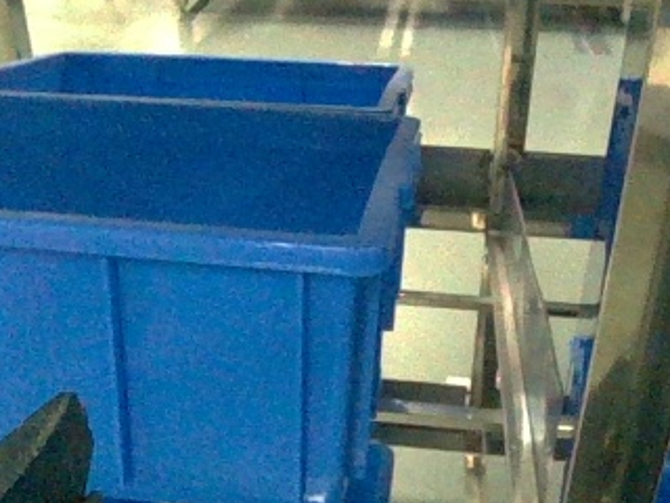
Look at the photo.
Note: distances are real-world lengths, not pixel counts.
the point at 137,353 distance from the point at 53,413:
36.6 cm
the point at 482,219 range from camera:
109.0 cm
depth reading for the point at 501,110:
105.3 cm
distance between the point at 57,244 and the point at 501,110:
73.6 cm
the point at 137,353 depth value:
45.4 cm
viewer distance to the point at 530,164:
112.3 cm
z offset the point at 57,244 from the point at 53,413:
32.9 cm
